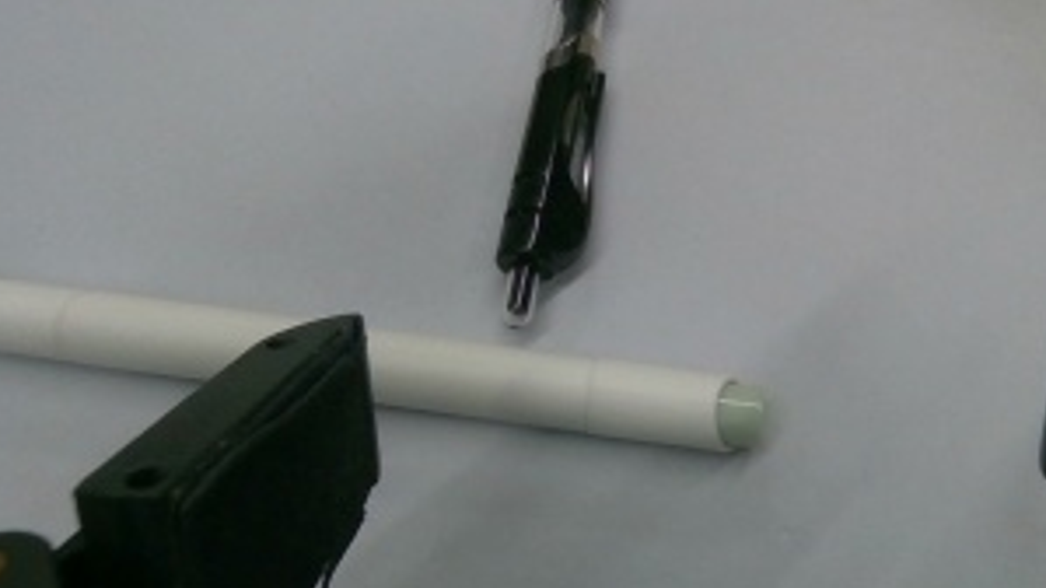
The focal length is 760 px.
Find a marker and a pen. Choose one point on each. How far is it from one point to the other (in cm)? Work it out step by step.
Marker: pixel (414, 372), depth ≈ 12.6 cm
Pen: pixel (561, 127), depth ≈ 14.8 cm
Gap in the image plane ≈ 5.1 cm
Depth gap = 14.8 - 12.6 = 2.2 cm
Distance = √(gap in the image plane² + depth gap²) = √(5.1² + 2.2²) = 5.6 cm
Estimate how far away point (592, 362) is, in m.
0.127
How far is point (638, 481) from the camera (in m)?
0.128
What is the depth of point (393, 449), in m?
0.131
